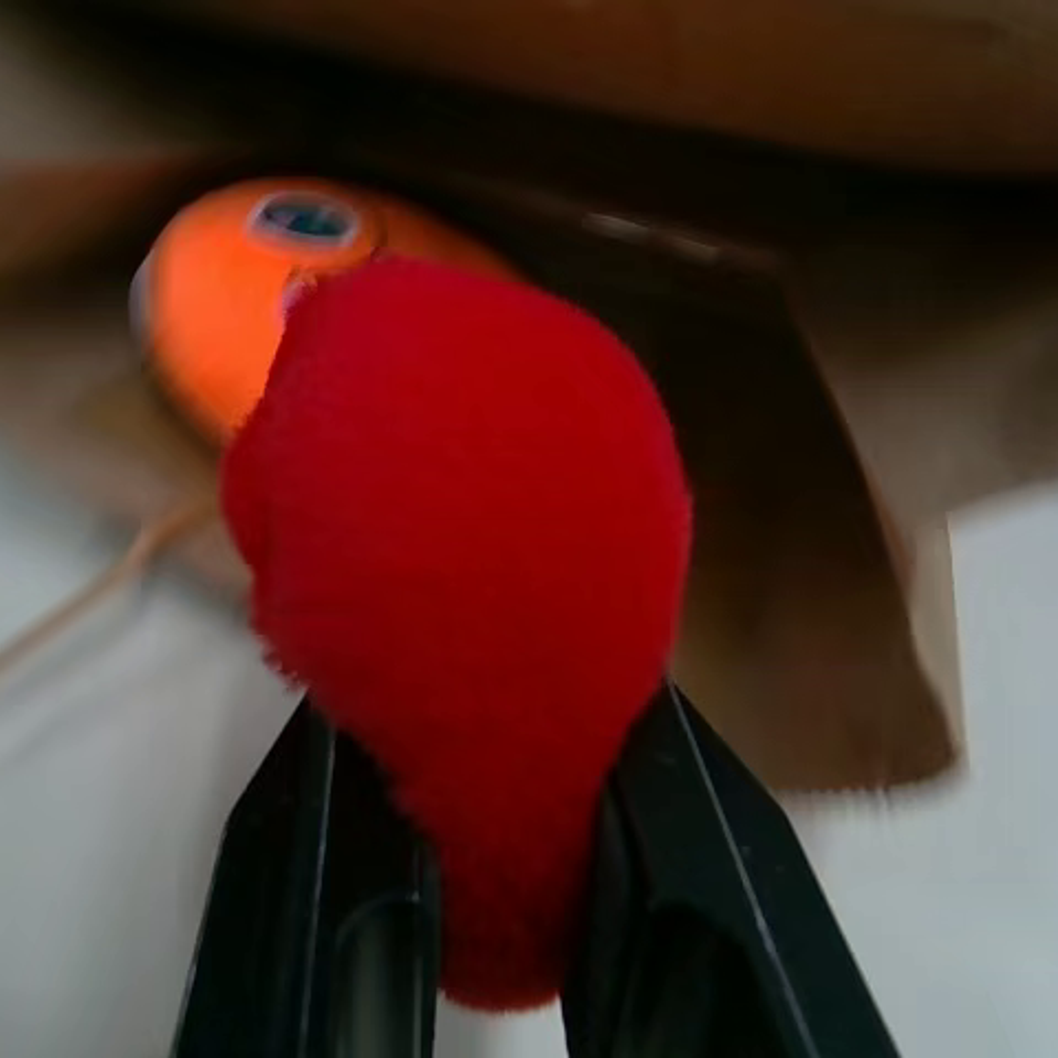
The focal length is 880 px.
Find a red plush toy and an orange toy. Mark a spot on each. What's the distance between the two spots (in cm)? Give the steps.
Red plush toy: pixel (455, 494), depth ≈ 6.1 cm
Orange toy: pixel (214, 285), depth ≈ 16.8 cm
Gap across the image ≈ 6.0 cm
Depth gap = 16.8 - 6.1 = 10.7 cm
Distance = sqrt(gap across the image^2 + depth gap^2) = sqrt(6.0^2 + 10.7^2) = 12.3 cm
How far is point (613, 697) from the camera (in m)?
0.06
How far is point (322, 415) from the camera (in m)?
0.06
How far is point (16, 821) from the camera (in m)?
0.16
